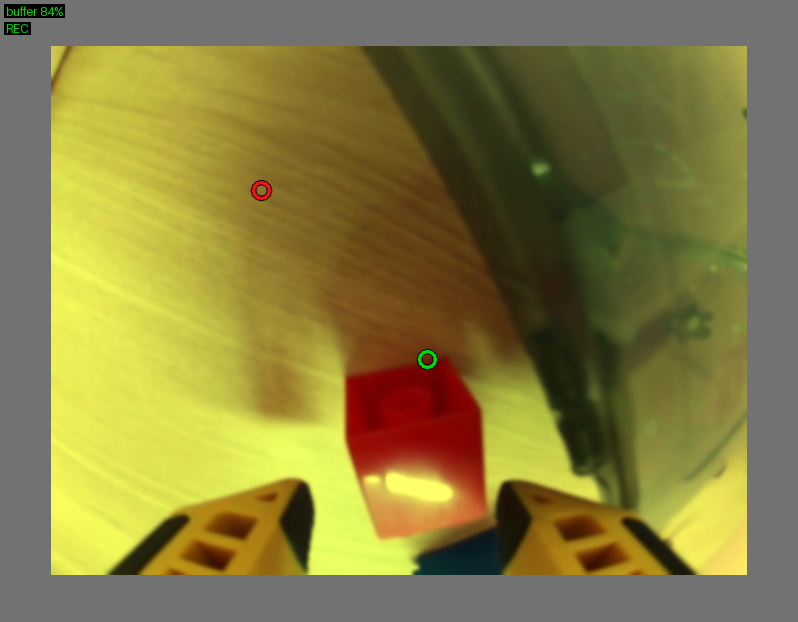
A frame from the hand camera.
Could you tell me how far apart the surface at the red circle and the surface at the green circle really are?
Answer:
68 mm or so.
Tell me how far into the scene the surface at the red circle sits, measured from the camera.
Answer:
Looks like 88 mm.
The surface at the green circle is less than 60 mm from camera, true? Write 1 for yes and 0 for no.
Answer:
0
